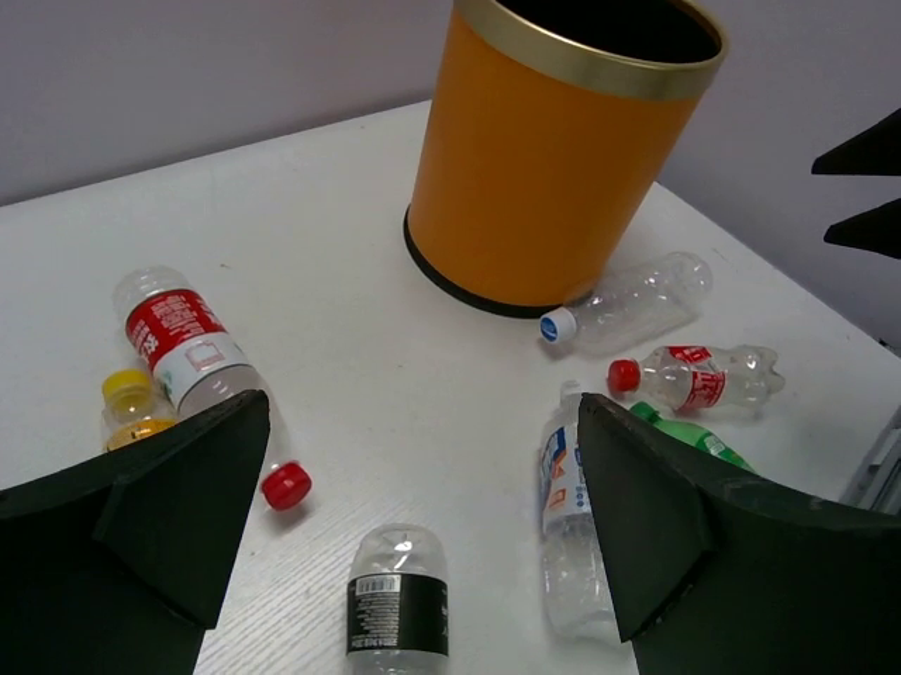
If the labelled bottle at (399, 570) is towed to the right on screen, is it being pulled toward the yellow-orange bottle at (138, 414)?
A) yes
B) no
B) no
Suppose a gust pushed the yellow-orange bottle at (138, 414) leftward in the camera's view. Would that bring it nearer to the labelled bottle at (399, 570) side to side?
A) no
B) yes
A) no
